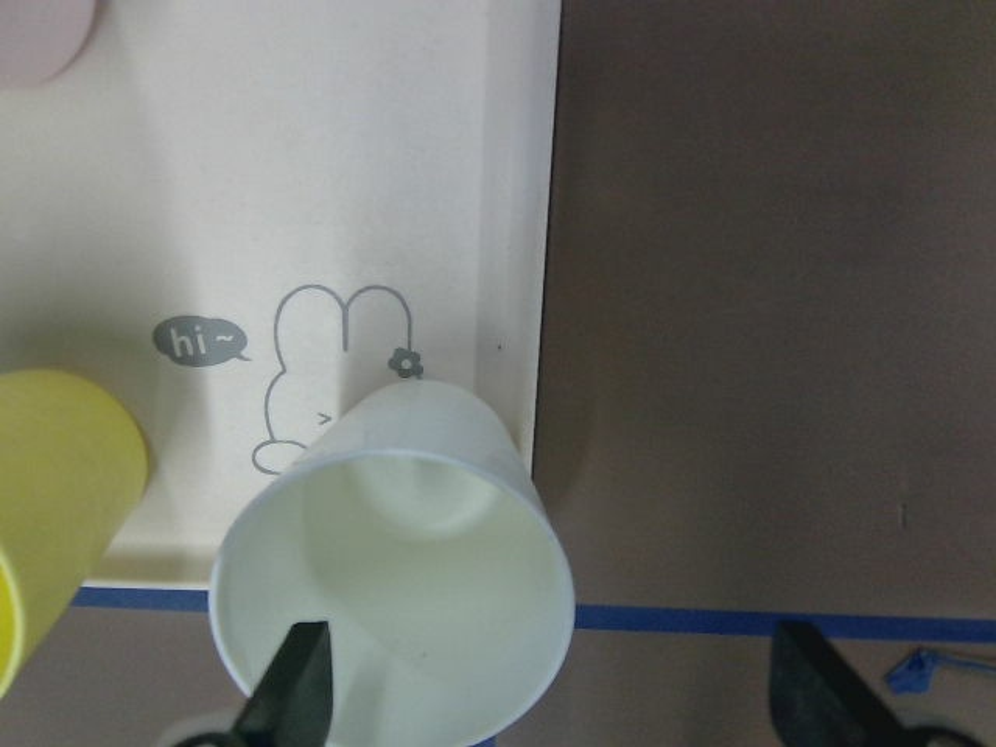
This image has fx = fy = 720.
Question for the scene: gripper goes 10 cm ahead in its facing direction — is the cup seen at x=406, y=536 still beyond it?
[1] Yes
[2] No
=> 2
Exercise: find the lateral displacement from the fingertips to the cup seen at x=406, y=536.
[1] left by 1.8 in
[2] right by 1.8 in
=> 1
